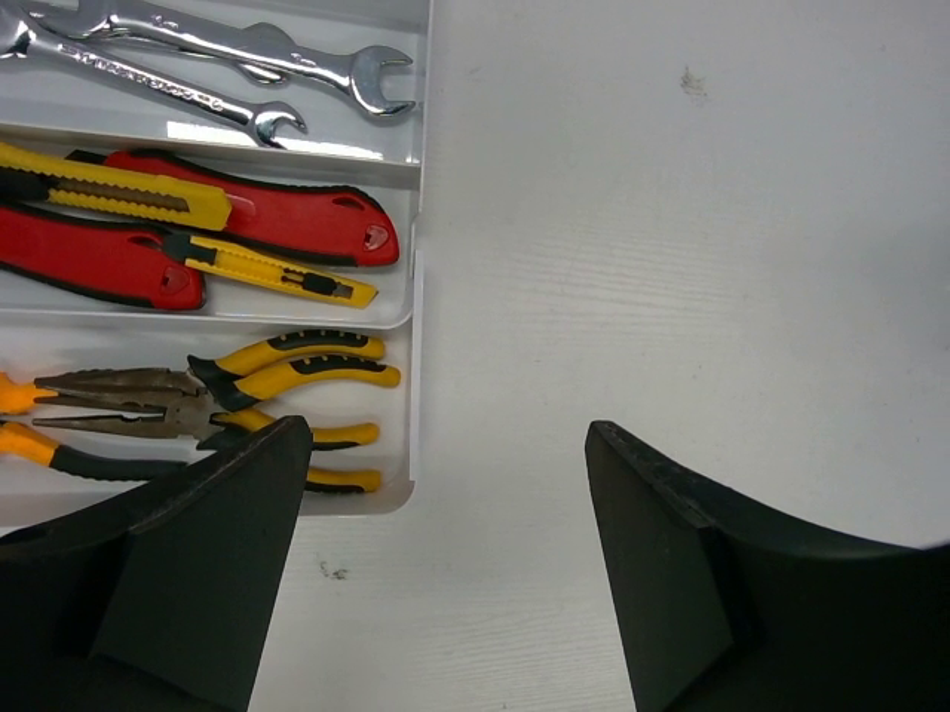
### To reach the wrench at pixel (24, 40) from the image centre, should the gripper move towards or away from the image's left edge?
Towards.

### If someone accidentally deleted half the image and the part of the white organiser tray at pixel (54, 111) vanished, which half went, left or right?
Left.

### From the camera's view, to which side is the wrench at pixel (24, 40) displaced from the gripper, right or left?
Left.

